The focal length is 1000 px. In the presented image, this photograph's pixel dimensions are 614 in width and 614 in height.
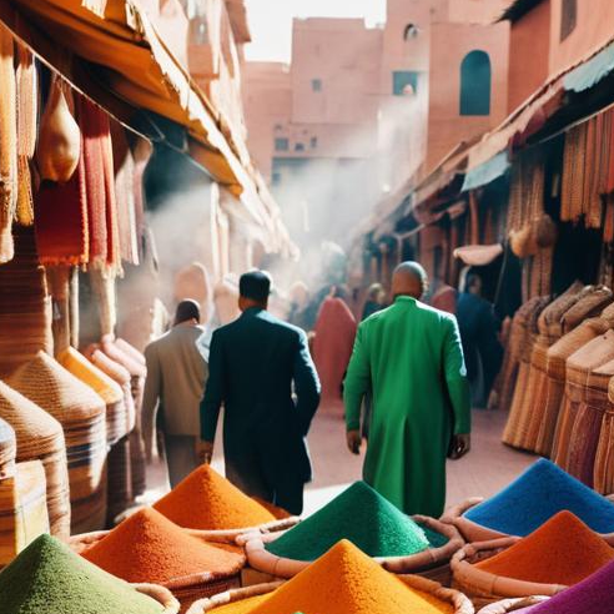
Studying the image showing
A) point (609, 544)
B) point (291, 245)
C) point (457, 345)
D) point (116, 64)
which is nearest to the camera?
point (609, 544)

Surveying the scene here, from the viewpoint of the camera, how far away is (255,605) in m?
1.88

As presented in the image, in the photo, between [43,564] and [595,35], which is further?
[595,35]

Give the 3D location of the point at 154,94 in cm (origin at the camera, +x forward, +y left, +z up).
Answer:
(522, 76, 107)

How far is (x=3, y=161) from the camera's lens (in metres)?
2.99

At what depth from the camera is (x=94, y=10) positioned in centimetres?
303

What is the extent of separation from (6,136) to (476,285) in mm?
6906

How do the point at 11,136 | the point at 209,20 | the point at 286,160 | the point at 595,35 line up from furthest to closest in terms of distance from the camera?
the point at 286,160
the point at 209,20
the point at 595,35
the point at 11,136

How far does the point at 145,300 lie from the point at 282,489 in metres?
3.15

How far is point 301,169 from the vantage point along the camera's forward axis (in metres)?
31.4

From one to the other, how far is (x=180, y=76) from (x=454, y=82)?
11.7 metres

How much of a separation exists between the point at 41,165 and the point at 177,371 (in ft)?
5.42

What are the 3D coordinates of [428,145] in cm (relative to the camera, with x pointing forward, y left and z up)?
(1600, -195, 255)

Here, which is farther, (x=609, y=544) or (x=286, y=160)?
(x=286, y=160)

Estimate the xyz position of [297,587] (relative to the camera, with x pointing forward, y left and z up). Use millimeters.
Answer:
(1808, 17, -512)

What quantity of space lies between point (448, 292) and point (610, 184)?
153 inches

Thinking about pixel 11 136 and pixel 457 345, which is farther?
pixel 457 345

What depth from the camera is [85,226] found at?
12.9ft

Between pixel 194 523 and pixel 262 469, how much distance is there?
1508mm

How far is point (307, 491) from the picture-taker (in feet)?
18.4

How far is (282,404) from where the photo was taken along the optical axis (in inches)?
153

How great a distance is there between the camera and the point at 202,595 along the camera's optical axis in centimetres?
208

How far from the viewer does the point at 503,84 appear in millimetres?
14991
